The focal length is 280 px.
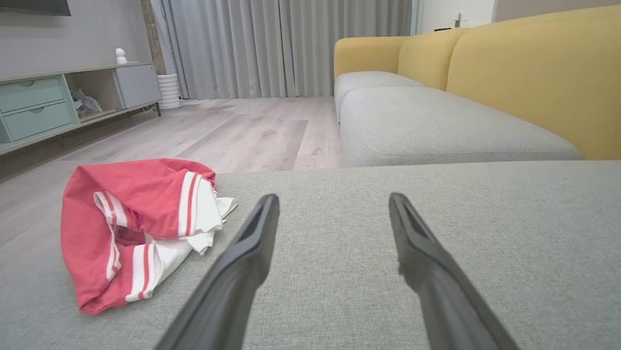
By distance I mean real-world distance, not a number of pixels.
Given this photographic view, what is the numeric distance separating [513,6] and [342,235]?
1846 millimetres

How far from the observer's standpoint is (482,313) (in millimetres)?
57

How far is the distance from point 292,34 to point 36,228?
3186 mm

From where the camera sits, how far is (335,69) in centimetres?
290.7

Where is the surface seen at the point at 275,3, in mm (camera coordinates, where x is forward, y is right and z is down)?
(3373, -409, -2040)

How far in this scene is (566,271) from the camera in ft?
0.71

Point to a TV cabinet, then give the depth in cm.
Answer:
[28, 109], 161.6 cm

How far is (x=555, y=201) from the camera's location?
1.028 feet

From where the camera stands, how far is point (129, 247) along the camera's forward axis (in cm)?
27.3

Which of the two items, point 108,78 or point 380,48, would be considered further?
point 380,48

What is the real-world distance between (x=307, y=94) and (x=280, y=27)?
2.771 feet

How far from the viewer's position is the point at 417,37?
2238 mm

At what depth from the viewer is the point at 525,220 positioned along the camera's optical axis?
28.4 cm

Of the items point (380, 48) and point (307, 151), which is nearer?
point (307, 151)

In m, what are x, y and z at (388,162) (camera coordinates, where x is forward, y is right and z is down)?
(0.657, 0.186, -0.029)

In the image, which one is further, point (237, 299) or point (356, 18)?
point (356, 18)

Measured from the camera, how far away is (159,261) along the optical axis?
26.3 cm

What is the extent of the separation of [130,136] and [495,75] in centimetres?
239.4
